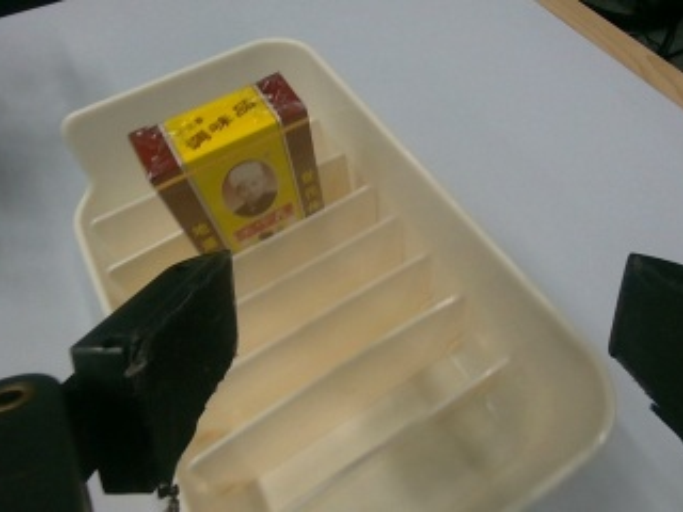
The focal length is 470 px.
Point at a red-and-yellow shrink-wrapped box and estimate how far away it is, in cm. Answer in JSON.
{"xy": [225, 154], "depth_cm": 15.8}
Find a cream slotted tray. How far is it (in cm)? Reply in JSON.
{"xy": [413, 397], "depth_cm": 23.4}
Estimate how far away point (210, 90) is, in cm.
23.6
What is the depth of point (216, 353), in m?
0.084
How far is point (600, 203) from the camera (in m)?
0.297
